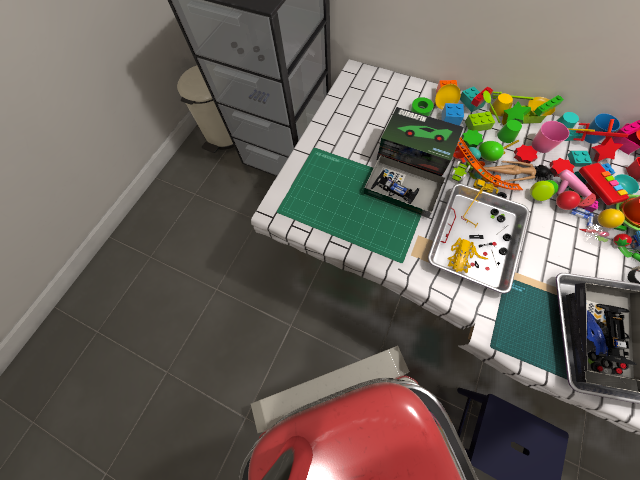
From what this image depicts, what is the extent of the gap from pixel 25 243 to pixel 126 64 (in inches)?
34.51

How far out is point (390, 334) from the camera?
4.401 feet

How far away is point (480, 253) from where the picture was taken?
3.092ft

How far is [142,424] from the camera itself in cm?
125.1

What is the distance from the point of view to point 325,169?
1.095m

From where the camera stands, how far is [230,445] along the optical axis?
1.208 metres

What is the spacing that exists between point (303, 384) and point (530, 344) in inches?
29.65

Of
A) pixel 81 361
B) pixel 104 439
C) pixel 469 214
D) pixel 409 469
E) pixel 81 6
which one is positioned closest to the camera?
pixel 409 469

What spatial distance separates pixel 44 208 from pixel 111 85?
1.959 ft

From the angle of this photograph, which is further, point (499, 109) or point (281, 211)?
point (499, 109)

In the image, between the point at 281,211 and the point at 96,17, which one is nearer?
the point at 281,211

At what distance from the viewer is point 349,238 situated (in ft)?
3.232

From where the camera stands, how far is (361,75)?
1.273 metres

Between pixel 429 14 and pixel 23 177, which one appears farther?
pixel 23 177

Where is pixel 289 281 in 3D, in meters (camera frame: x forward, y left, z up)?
(1.458, 0.146, -0.199)

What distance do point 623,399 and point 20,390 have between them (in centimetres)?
214.6

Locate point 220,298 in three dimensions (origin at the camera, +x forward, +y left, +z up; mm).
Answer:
(1442, 471, -277)

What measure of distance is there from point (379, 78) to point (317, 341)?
1151 mm

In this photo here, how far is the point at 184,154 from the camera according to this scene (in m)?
1.789

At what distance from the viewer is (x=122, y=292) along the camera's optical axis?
1477 millimetres

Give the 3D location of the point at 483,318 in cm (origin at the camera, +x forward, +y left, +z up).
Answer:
(87.1, -46.8, -22.5)

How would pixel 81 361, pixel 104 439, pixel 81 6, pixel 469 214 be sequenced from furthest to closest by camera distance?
pixel 81 361 → pixel 104 439 → pixel 81 6 → pixel 469 214

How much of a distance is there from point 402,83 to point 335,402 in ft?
3.963
